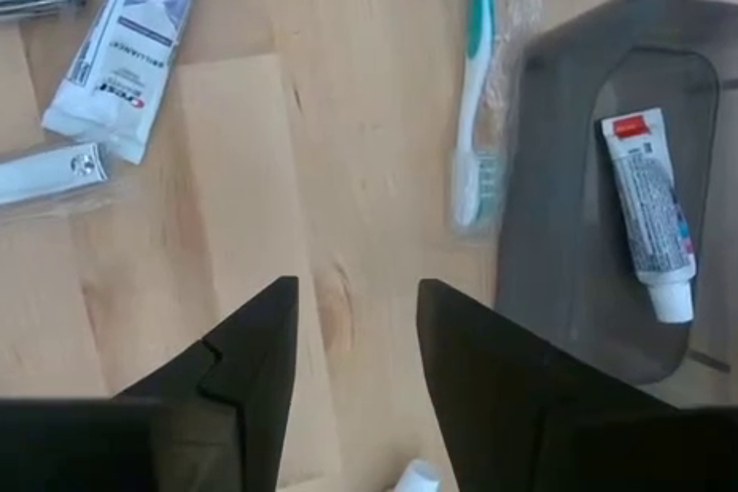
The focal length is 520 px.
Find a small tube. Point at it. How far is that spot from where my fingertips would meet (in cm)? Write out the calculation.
Where the fingertips would meet: pixel (370, 297), depth ≈ 10.9 cm
Small tube: pixel (633, 132), depth ≈ 24.4 cm
Ahead = object depth - fingertip depth = 24.4 - 10.9 = 13.5 cm
Right of the fingertips ≈ 13.9 cm
Down from the fingertips ≈ -5.5 cm
Distance = √(ahead² + right² + down²) = √(13.5² + 13.9² + (-5.5)²) = 20.1 cm
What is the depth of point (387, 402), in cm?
24.0
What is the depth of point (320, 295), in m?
0.225
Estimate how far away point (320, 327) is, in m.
0.227
